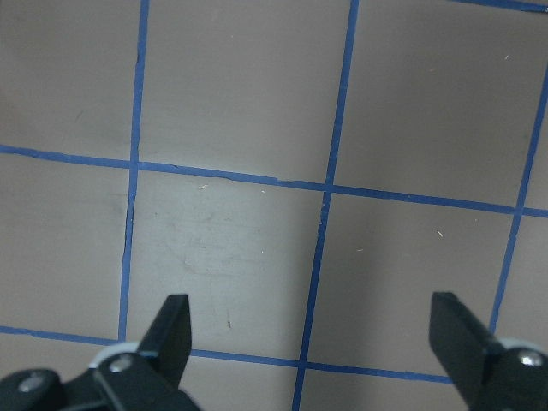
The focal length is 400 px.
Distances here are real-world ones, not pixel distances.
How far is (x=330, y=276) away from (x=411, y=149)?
0.189m

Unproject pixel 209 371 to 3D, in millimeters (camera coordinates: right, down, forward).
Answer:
(-96, 223, 535)

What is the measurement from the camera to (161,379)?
0.095m

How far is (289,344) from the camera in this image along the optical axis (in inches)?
20.84

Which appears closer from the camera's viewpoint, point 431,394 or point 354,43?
point 354,43

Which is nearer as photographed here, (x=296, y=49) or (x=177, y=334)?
(x=177, y=334)

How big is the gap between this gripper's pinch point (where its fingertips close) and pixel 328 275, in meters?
0.363

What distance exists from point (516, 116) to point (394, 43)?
0.174 meters

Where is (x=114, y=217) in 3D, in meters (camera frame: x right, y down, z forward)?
(-0.209, 0.016, 0.501)

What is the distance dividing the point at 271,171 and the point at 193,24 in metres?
0.194

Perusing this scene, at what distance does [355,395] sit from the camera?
54.1cm

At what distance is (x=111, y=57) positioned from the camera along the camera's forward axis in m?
0.471

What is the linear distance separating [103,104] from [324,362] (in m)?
0.431

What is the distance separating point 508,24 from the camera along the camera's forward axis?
1.531 feet

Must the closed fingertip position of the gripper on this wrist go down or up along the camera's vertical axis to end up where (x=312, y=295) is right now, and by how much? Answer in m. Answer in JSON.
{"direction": "down", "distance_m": 0.080}

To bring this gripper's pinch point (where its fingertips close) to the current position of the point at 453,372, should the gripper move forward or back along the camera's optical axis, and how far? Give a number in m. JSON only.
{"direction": "back", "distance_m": 0.034}

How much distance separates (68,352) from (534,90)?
0.676 m

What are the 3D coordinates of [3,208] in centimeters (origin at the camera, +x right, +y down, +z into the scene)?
(-34.6, 0.6, 49.9)

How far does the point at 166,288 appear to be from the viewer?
51.7cm

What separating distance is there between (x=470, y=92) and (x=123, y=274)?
0.484 m

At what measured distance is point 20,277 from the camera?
51.3 centimetres

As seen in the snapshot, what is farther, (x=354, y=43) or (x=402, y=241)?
(x=402, y=241)

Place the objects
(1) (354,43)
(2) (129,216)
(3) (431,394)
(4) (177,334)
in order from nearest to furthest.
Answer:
(4) (177,334) < (1) (354,43) < (2) (129,216) < (3) (431,394)

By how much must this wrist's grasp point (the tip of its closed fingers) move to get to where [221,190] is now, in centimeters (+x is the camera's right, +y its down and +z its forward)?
(-8.5, -5.5, 33.8)

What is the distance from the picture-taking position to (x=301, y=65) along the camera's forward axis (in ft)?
1.553

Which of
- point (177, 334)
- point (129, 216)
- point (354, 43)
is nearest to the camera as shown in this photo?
point (177, 334)

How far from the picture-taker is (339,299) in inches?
20.46
